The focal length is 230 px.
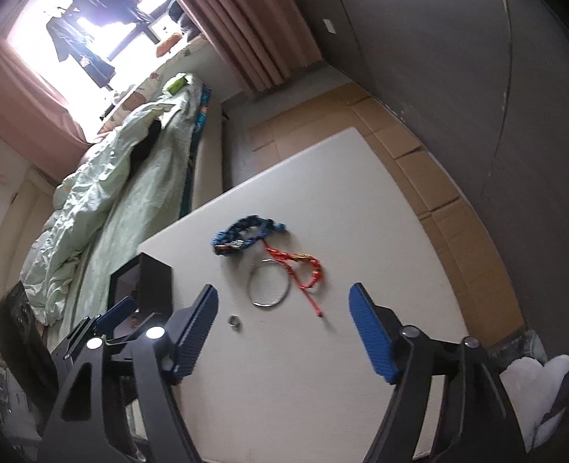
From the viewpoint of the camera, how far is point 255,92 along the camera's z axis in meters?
1.412

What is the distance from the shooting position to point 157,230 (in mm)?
493

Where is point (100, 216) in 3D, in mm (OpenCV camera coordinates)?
(-635, -51, 602)

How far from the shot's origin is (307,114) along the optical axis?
111.7cm

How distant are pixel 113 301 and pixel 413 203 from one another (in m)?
0.811

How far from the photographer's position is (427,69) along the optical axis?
42.3 centimetres

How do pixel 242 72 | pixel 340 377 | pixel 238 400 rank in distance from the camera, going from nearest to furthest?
pixel 340 377 < pixel 238 400 < pixel 242 72

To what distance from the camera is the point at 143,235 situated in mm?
452

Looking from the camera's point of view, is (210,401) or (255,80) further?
(255,80)

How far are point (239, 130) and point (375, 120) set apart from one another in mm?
858

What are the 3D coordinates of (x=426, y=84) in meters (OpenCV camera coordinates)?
(0.424, -0.434, 0.481)

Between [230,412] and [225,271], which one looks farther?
[225,271]

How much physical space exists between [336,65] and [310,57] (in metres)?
0.208

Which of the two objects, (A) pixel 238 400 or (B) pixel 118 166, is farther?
(B) pixel 118 166

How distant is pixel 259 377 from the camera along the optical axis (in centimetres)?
19.1

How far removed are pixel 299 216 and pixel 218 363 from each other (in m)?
0.191

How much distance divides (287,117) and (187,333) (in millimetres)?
1303

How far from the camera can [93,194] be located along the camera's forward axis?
0.606m

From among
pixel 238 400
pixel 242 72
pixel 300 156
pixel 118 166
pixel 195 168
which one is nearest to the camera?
pixel 238 400

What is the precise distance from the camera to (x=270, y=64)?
1.211 m

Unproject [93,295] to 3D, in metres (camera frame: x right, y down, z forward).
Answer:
(-0.504, 0.172, 0.432)

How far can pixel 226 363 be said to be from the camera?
0.212 metres

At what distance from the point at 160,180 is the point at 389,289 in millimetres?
632
